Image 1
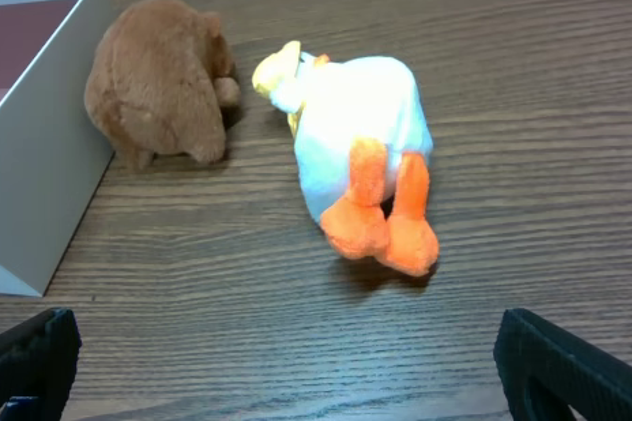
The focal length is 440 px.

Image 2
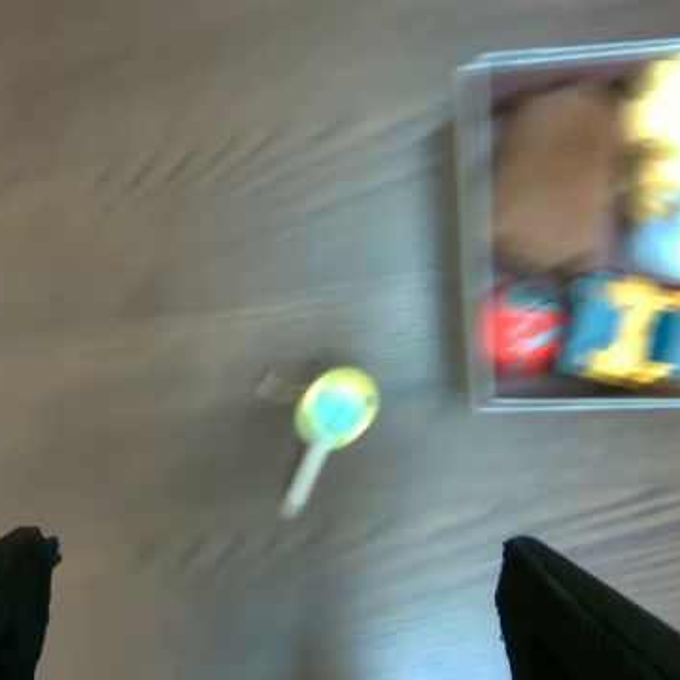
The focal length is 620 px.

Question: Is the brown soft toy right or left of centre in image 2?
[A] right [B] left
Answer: A

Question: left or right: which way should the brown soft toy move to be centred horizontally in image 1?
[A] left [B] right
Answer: B

